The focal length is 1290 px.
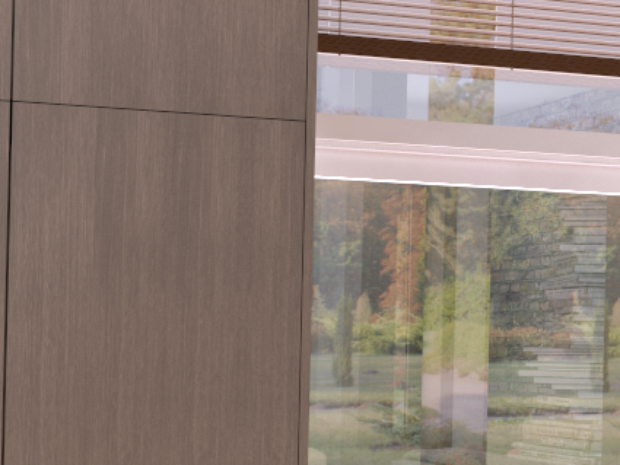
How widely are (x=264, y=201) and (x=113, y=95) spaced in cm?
43

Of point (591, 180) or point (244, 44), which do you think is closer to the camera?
point (244, 44)

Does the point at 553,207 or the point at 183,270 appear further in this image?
the point at 553,207

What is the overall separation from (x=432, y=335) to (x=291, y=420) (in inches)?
37.1

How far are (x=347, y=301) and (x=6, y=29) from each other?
1331 millimetres

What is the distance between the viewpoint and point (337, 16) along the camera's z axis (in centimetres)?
381

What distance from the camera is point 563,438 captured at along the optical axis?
397cm

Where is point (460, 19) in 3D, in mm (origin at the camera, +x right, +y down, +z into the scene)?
(445, -626, 3867)

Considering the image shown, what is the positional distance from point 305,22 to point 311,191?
0.41 meters

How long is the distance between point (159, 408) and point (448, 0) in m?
1.57

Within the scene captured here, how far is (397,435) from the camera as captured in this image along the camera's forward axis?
3.86 m

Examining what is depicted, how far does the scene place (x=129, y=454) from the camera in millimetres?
2997

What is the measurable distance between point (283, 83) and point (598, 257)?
1387mm

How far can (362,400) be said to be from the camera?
3851mm

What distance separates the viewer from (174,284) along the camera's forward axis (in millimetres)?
3053

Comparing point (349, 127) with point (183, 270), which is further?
point (349, 127)

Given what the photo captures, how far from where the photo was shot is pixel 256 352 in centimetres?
308

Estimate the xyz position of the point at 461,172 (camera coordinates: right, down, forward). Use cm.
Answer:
(46, -18, 395)

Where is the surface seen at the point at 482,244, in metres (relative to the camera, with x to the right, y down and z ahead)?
(0.53, 0.04, 3.96)

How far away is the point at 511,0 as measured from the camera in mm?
3986

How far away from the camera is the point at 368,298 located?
3882 mm
